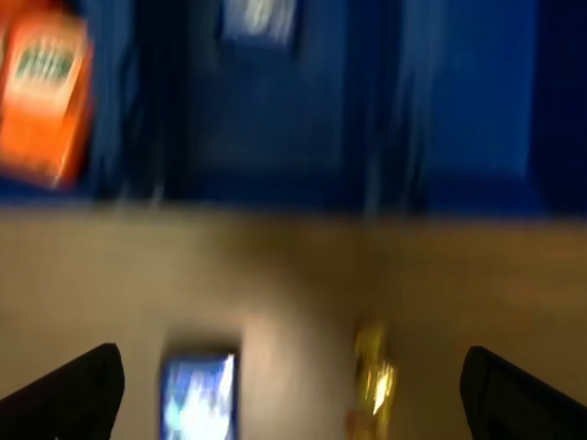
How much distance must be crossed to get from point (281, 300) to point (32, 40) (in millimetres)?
162

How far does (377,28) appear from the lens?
20.0 centimetres

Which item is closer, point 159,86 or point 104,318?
point 159,86

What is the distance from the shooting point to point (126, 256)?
206 mm

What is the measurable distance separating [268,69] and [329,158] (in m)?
0.055

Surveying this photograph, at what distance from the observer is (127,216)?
8.08 inches

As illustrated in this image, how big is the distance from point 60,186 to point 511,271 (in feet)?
0.769

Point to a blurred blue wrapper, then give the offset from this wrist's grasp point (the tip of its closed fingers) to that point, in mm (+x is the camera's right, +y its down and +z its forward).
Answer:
(261, 18), offset (-17, -131, 99)

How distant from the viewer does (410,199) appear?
0.189 meters

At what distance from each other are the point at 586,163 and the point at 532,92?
5.5 centimetres

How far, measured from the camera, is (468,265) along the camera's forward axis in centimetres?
22.2

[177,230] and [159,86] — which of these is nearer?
[159,86]

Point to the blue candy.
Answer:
(199, 397)

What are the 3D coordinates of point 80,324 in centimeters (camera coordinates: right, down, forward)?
(-11.0, 5.4, 20.5)

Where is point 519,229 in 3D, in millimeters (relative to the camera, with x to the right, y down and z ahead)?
(127, 5, 224)

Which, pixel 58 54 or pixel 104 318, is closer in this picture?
pixel 58 54

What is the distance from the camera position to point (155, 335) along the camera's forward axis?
0.208 meters

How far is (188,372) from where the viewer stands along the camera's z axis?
0.204 m

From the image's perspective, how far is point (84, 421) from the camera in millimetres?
80
